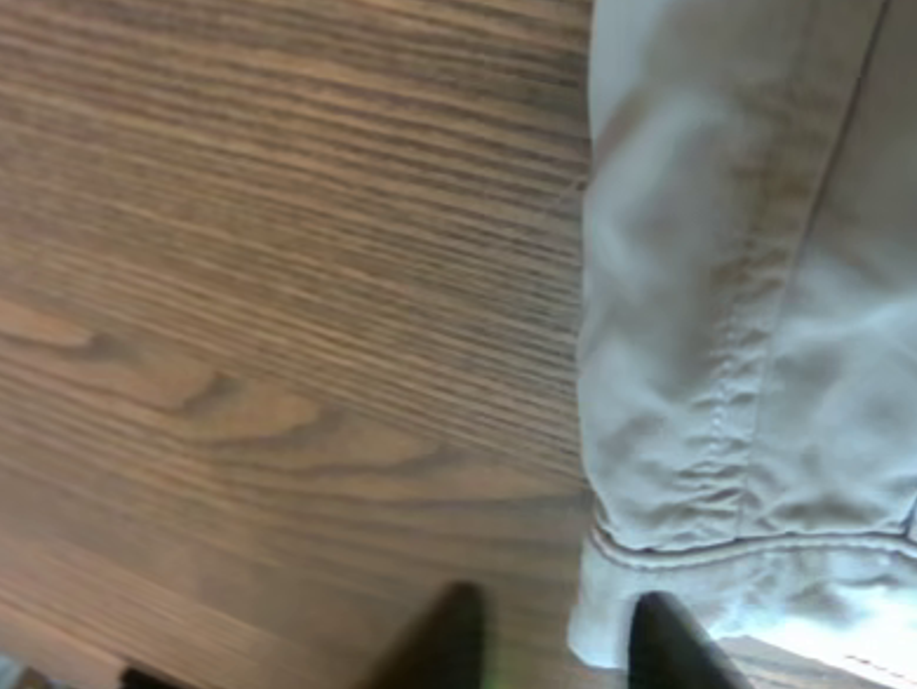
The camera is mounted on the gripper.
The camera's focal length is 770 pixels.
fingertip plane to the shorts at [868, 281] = 2.6 cm
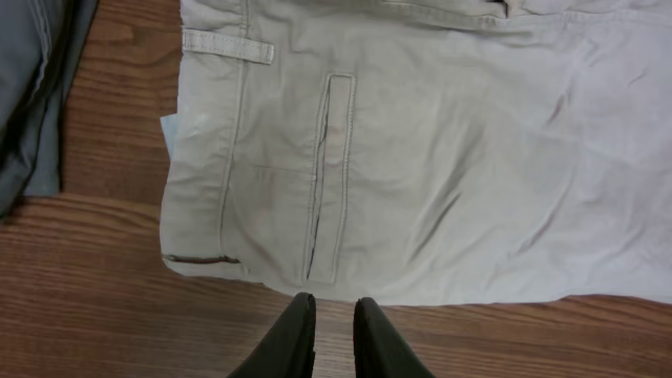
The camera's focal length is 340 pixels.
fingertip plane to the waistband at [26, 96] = 13.1 cm
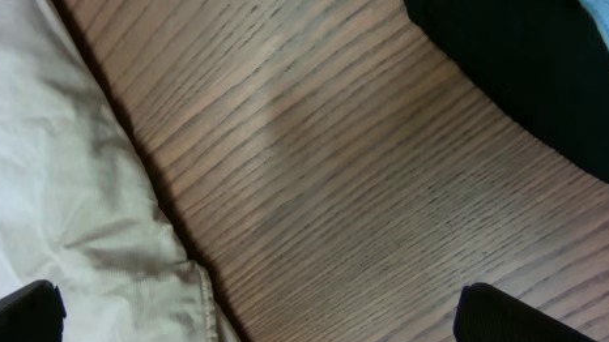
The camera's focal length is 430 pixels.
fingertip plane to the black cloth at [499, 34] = 11.5 cm
